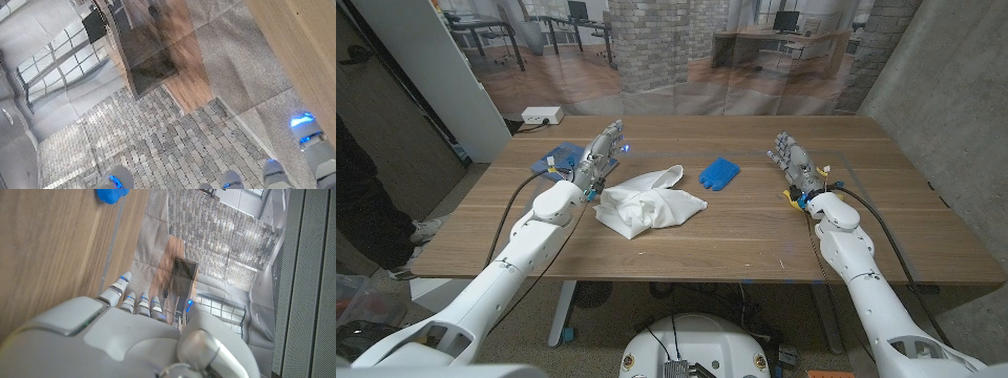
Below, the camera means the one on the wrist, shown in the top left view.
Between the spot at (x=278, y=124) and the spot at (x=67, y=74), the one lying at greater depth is the spot at (x=67, y=74).
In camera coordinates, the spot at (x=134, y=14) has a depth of 29 in.
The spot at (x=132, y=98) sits 26 in from the camera.
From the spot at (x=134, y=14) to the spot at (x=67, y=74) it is 9 in.
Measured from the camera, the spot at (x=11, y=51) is 33 in away.
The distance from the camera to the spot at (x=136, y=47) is 28 in.
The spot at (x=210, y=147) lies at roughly 23 in from the camera.
